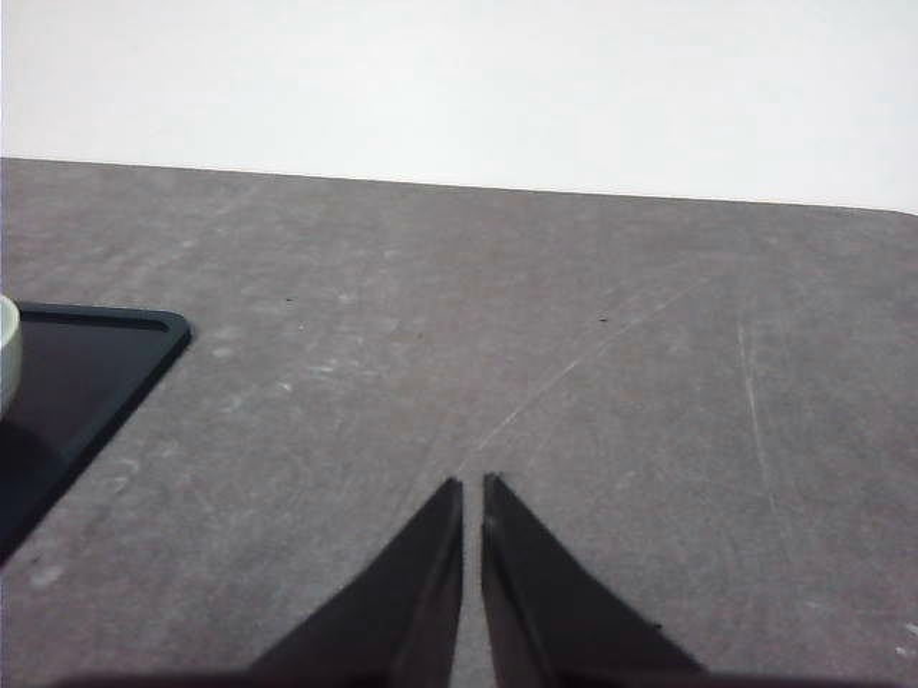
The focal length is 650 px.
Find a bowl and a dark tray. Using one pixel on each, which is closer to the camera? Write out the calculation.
Bowl: pixel (10, 336), depth ≈ 29.1 cm
Dark tray: pixel (93, 361), depth ≈ 38.0 cm
Depths: 29.1 < 38.0
Answer: bowl
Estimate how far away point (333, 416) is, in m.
0.35
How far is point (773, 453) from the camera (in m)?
0.34
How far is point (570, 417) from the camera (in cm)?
36.0
